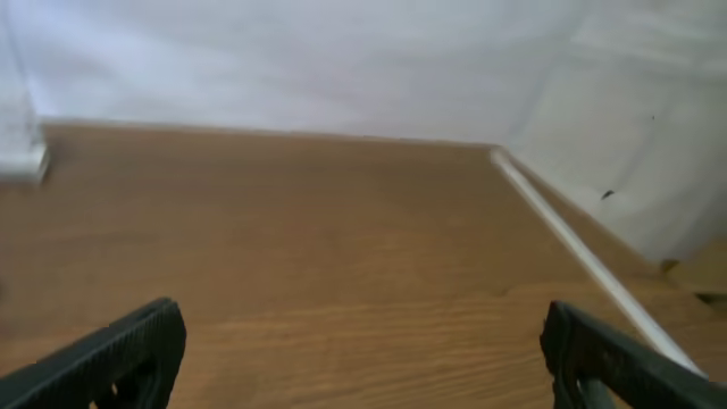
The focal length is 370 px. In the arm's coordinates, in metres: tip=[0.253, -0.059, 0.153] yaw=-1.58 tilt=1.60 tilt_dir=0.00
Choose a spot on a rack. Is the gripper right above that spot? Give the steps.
Rack: at (21, 148)
Where the gripper would land: below the image
Offset right in the image ≈ -0.333 m
Offset up in the image ≈ 0.247 m
Image right, in the arm's axes = (cos(yaw), sin(yaw)) = (cos(-1.58), sin(-1.58)) = (-0.009, -1.000)
Image up, in the arm's axes = (-sin(yaw), cos(yaw)) = (1.000, -0.009)
Move = offset right * image right + offset up * image up = -0.333 * (-0.009, -1.000) + 0.247 * (1.000, -0.009) = (0.250, 0.331) m
New position = tip + move = (0.253, -0.059) + (0.250, 0.331) = (0.503, 0.272) m
Length of the move = sqrt(0.250^2 + 0.331^2) = 0.415 m
Lined up (within 0.02 m)? 0.415 >= 0.02, so no
